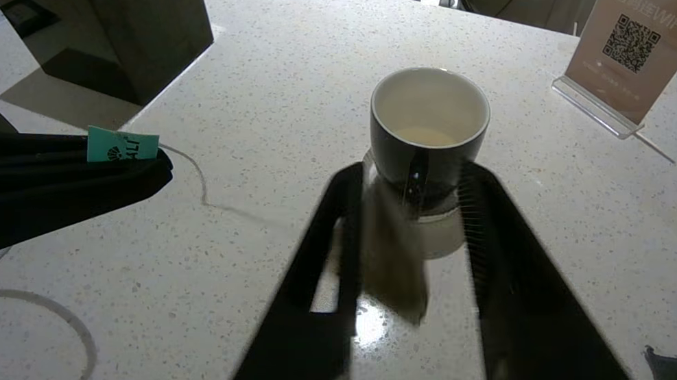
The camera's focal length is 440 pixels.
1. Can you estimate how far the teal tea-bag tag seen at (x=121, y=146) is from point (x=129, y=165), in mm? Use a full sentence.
From point (x=129, y=165) to the teal tea-bag tag seen at (x=121, y=146) it is 7 millimeters.
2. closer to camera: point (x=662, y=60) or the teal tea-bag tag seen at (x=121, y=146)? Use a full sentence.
Looking at point (x=662, y=60) and the teal tea-bag tag seen at (x=121, y=146), the camera sits closer to the teal tea-bag tag seen at (x=121, y=146).
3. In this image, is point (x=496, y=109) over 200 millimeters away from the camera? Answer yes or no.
Yes
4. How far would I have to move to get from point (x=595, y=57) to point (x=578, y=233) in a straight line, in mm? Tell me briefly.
The distance separating point (x=595, y=57) and point (x=578, y=233) is roughly 199 millimeters.
